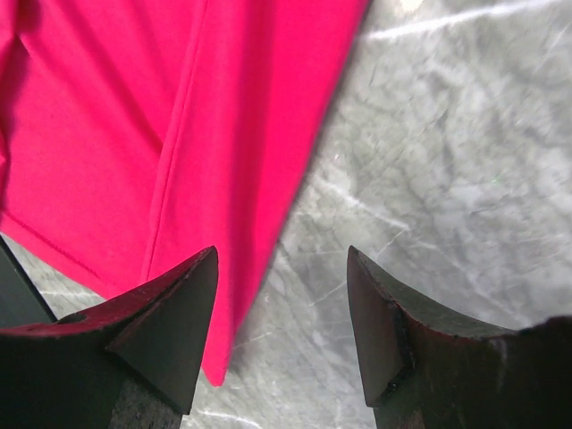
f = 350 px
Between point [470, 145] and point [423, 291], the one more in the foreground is point [470, 145].
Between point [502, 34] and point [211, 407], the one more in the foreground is point [502, 34].
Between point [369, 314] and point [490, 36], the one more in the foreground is point [369, 314].
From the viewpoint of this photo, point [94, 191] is 21.4 centimeters away.
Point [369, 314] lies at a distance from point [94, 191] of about 18.8 centimeters.
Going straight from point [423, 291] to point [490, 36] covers 11.2 centimeters.
